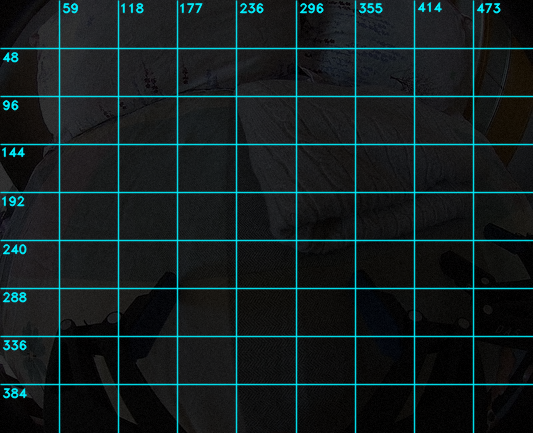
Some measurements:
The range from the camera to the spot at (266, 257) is 10.9 centimetres.
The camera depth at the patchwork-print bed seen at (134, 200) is 13.3 centimetres.
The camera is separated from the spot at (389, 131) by 11.1 centimetres.
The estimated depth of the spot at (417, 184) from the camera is 11.6 centimetres.
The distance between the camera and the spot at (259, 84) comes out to 15.8 centimetres.
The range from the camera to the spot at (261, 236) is 11.7 centimetres.
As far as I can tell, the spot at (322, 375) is 7.2 centimetres from the camera.
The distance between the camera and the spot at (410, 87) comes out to 27.2 centimetres.
